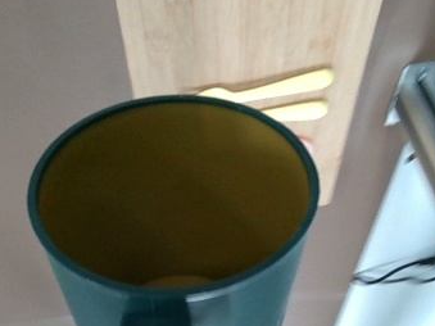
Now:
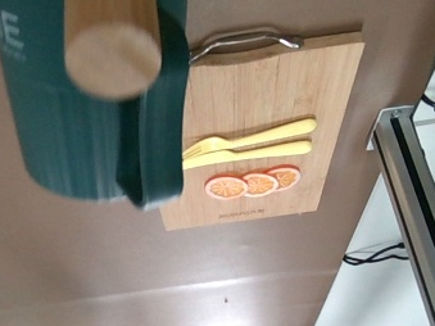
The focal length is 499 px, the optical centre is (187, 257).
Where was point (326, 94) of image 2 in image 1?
[345, 36]
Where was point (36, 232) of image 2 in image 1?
[13, 218]
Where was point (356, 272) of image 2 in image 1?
[366, 298]
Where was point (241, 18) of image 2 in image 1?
out of view
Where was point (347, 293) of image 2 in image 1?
out of view
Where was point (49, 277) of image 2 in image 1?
[27, 283]
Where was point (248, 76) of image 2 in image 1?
[258, 2]
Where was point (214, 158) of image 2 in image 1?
hidden
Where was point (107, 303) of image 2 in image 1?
hidden
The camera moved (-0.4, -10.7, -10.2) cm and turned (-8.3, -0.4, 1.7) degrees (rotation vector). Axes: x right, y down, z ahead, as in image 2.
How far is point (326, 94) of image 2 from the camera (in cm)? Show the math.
In image 1: (345, 36)
Lens distortion: small
With the camera's turn undone = (345, 36) rotated by (8.3, 0.4, -1.7) degrees = (354, -63)
Disparity in y = -63 − 94 = -157 px
Pixels from centre = -63 − 257 = -320 px
Depth = (focal length × move down − pixels from centre × move ahead) ÷ disparity = (499 × (-10.7) − (-320) × (-10.2)) ÷ (-157) = (-5339.3 − 3264) ÷ (-157) = -8603.3 ÷ (-157) = 54.8 cm
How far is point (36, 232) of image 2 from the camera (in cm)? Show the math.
In image 1: (13, 218)
Lens distortion: small
With the camera's turn undone = (13, 218) rotated by (8.3, 0.4, -1.7) degrees = (11, 149)
Disparity in y = 149 − 232 = -83 px
Pixels from centre = 149 − 257 = -108 px
Depth = (focal length × move down − pixels from centre × move ahead) ÷ disparity = (499 × (-10.7) − (-108) × (-10.2)) ÷ (-83) = (-5339.3 − 1101.6) ÷ (-83) = -6440.9 ÷ (-83) = 77.6 cm
